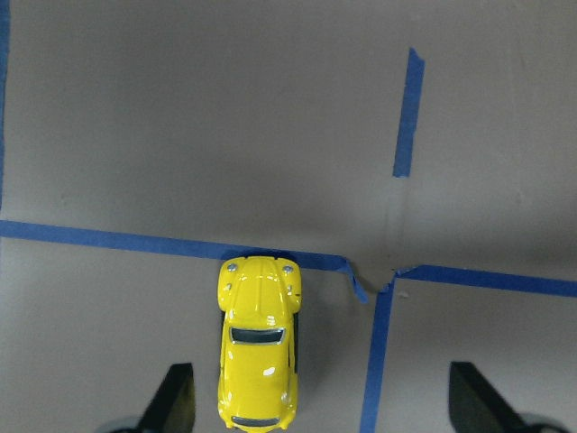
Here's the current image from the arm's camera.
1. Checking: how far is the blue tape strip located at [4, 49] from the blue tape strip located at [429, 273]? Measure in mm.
283 millimeters.
